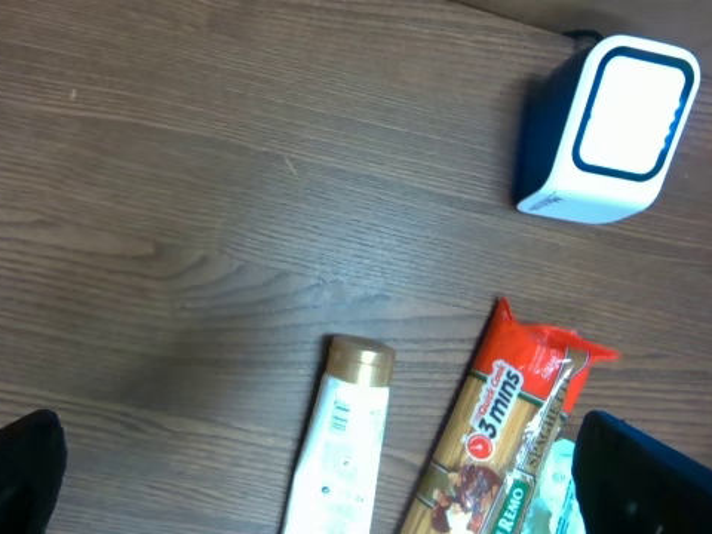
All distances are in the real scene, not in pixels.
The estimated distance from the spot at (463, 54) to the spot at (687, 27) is 0.178 meters.
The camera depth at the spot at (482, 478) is 0.365 meters.
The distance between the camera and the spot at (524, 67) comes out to 0.431 meters.
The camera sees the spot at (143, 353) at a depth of 0.350 meters.
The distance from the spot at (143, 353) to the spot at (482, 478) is 0.270 meters.
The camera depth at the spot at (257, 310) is 0.370 meters.
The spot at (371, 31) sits 0.402 meters from the camera.
